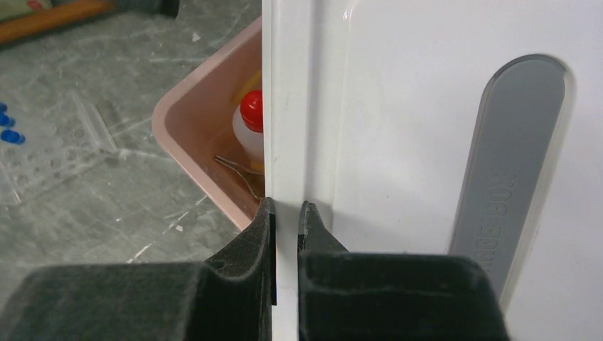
**Question:** Which sits in front relative to the camera, the spot at pixel <572, 312> or the spot at pixel <349, 42>?
**Answer:** the spot at pixel <349, 42>

**Question:** Hey, which is nearer the camera, the spot at pixel <450, 138> or the spot at pixel <139, 126>?
**Answer:** the spot at pixel <450, 138>

**Question:** depth of the spot at pixel <520, 156>
**Answer:** 15.9 cm

**Question:** Depth to the spot at pixel <212, 217>, please.
**Answer:** 38.3 cm

**Question:** dist the spot at pixel <520, 156> to the spot at pixel <572, 312>?
**Answer:** 10.5 cm

